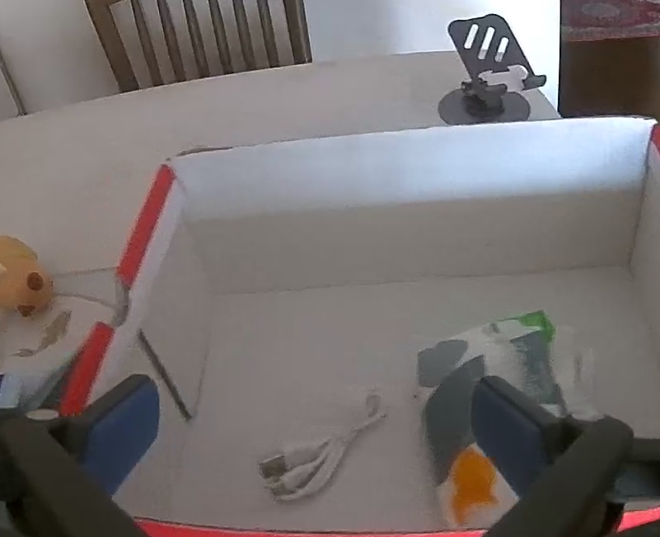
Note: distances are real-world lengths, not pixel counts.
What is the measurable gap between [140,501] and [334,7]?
1.170 metres

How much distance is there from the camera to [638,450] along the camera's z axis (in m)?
0.081

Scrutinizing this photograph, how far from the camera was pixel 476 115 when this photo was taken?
1.699 feet

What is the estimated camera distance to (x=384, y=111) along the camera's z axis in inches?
21.65

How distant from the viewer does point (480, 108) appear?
0.525 m

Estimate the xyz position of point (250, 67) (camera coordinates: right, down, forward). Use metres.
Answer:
(-0.170, -0.432, 1.264)

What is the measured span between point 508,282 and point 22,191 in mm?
463

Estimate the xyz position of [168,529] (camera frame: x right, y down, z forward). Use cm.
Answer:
(-5.1, 8.4, 17.8)

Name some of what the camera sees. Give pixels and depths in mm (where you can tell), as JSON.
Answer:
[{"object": "red shoe box", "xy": [414, 174], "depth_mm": 334}, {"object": "patterned tissue pack", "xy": [497, 364]}, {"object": "yellow hamster toy", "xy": [11, 277], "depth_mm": 396}, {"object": "coiled white cable", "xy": [324, 454]}, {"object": "phone stand", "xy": [489, 75], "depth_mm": 468}]

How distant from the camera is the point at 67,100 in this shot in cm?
135.7

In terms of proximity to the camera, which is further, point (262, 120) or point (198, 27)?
point (198, 27)

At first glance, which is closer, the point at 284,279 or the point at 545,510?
the point at 545,510

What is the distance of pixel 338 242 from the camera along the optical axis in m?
0.367

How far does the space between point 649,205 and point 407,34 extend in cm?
107.1

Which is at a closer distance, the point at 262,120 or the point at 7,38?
the point at 262,120

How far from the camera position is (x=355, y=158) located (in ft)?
1.081

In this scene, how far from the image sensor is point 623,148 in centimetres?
30.7

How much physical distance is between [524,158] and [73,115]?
539 millimetres
